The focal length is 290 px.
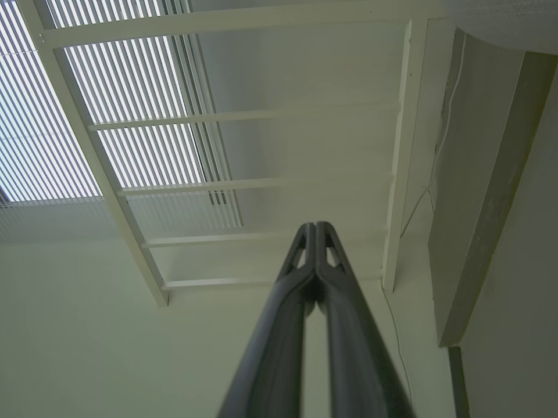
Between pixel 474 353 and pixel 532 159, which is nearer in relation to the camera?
pixel 532 159

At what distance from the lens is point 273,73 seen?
885 mm

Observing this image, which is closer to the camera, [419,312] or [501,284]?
[501,284]

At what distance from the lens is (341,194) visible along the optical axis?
107.7cm

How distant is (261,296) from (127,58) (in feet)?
2.865

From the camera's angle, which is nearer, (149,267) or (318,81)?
(318,81)

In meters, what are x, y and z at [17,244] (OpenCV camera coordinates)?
(-1.202, 0.162, 1.373)

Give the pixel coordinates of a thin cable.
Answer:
(439,151)

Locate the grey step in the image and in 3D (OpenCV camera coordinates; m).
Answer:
(487, 203), at (0.511, -0.013, 0.643)

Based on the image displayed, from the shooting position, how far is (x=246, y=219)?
45.59 inches

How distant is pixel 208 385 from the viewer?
1.040 meters

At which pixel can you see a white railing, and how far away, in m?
(110, 175), 0.880 m

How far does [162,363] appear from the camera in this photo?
1093 millimetres

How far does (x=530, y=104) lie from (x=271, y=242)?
0.886 meters

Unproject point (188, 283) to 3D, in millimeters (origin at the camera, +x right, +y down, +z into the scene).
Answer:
(-344, 286, 1127)

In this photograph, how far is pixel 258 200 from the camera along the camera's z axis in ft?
3.662

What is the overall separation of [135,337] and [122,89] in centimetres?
90.2

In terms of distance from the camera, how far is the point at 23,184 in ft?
4.045

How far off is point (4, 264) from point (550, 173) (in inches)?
79.32

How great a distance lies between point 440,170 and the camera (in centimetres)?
87.2
